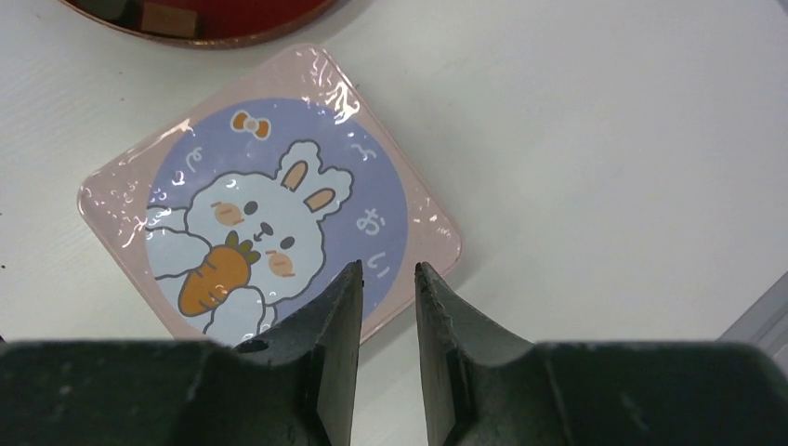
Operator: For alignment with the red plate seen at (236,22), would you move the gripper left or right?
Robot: left
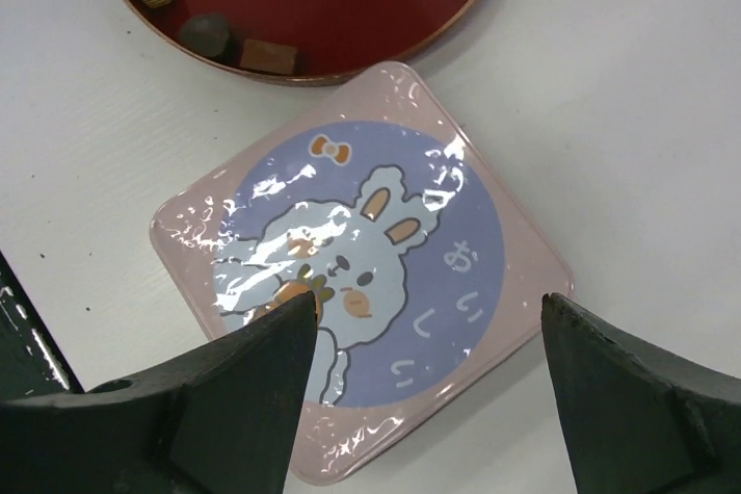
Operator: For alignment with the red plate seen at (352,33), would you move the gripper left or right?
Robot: left
